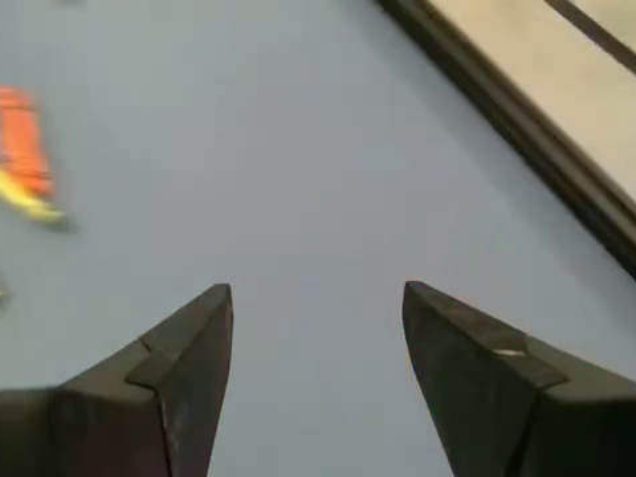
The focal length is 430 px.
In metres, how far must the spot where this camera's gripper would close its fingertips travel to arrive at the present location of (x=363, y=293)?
0.14

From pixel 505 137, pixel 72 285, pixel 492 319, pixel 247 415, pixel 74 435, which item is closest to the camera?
pixel 74 435

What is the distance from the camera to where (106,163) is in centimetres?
27.0

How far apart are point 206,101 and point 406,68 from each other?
0.466ft

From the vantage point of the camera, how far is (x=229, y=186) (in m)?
0.27

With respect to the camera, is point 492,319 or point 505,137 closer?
point 492,319

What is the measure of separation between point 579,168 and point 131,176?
0.888 ft

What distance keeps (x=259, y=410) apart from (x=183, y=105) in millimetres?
204

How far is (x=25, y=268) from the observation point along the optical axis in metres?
0.24

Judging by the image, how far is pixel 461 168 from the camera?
10.95 inches

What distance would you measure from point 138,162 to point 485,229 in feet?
0.72

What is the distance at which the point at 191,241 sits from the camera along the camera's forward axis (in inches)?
9.89

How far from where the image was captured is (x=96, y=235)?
250mm

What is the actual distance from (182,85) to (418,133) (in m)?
0.17

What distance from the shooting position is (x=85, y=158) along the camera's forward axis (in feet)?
0.89

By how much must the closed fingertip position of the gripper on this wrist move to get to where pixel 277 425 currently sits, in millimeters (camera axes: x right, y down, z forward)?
(-20, 75, 105)

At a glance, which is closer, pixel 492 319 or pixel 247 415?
pixel 492 319

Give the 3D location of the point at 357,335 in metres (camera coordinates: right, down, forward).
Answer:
(0.020, 0.052, 0.234)

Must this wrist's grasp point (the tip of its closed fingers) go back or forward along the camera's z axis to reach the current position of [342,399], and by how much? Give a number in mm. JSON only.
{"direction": "forward", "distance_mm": 111}

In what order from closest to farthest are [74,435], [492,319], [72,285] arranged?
[74,435], [492,319], [72,285]

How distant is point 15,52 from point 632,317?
44.2 cm

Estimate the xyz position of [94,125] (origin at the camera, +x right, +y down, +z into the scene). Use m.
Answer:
(-0.153, -0.078, 0.282)

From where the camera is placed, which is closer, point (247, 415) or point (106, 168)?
point (247, 415)

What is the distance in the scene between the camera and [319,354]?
22.9 cm

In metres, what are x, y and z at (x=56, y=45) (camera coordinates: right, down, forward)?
(-0.200, -0.148, 0.310)

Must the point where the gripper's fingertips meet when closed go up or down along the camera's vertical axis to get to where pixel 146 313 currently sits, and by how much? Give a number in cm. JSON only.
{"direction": "down", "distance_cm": 2.3}

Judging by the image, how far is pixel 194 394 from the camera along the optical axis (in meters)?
0.07
